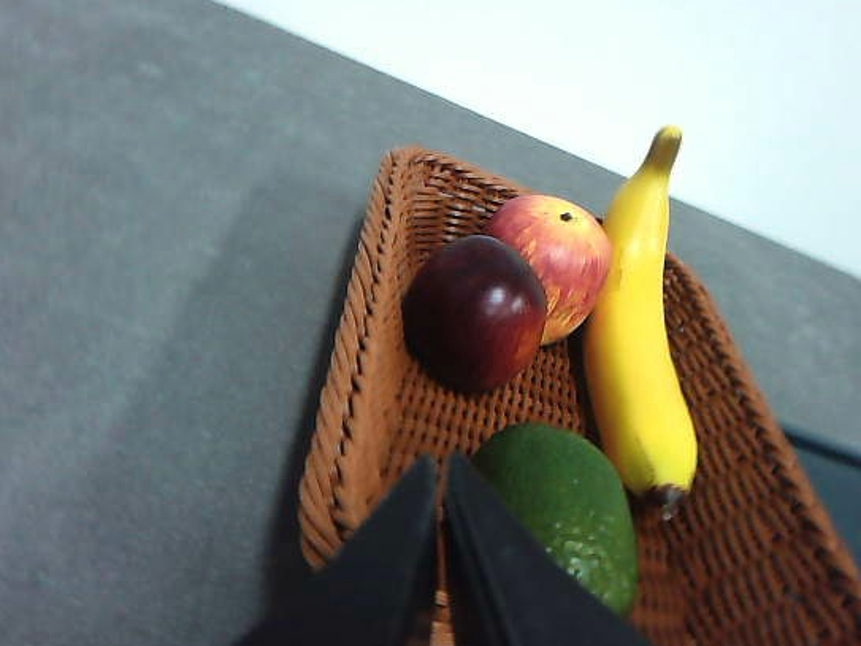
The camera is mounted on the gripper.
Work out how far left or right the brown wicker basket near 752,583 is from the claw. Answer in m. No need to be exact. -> right by 0.11 m
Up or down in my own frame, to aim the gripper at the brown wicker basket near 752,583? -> down
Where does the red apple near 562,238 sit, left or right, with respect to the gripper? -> right
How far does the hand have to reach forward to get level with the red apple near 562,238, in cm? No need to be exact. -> approx. 23 cm
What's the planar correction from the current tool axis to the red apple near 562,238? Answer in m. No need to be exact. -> right by 0.06 m / down by 0.02 m
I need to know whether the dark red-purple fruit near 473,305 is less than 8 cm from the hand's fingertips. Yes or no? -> no
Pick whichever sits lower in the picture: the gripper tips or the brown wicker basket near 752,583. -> the brown wicker basket near 752,583
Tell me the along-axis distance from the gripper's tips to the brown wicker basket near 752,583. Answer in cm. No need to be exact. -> approx. 11 cm
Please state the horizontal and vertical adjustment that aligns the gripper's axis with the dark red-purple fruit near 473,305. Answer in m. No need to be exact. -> right by 0.01 m / down by 0.03 m
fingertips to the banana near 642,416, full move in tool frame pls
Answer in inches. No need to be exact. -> right by 3 in / down by 3 in / forward by 7 in
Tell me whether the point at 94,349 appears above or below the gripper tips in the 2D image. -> above
